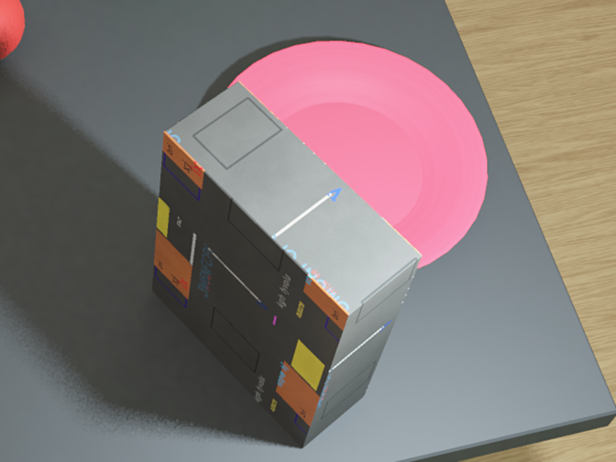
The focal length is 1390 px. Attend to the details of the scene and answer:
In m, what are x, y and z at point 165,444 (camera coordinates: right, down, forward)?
(-0.099, 0.149, 0.970)

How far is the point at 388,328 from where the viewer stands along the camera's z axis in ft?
2.965

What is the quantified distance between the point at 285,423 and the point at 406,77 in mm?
319

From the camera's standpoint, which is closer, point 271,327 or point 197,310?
point 271,327

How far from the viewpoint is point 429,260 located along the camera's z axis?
104.5 centimetres

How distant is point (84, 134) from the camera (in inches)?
42.90

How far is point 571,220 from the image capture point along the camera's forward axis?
73.68 inches

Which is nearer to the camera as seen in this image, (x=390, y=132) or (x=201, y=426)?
(x=201, y=426)

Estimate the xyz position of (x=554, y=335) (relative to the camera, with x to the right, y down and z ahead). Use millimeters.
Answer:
(185, 79, 1054)

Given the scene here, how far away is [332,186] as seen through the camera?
84.4cm

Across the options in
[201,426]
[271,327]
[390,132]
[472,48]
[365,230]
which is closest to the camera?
[365,230]

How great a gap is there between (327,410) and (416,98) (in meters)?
0.302

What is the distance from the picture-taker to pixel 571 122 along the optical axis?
1.954 meters

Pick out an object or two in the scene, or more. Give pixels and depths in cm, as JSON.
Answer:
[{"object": "box", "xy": [275, 261], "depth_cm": 83.5}]

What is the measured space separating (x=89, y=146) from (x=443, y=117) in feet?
0.928

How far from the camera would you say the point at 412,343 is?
40.76 inches

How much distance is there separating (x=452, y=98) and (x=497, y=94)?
2.801ft

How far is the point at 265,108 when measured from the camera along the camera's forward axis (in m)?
0.866
